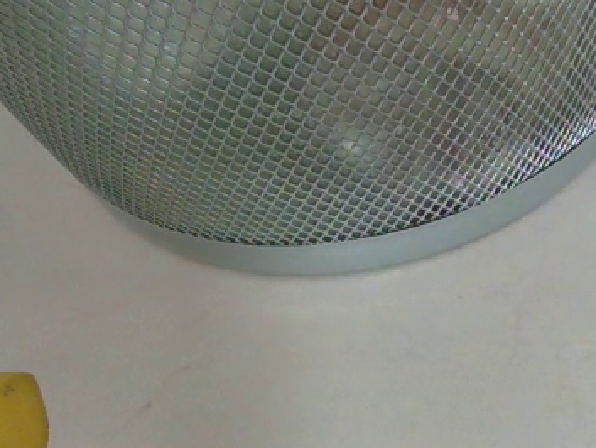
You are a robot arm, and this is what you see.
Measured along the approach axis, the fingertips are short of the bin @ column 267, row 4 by 42 mm.
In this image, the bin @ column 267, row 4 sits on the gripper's left.
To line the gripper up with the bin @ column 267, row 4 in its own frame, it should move 18 mm left and 48 mm up.
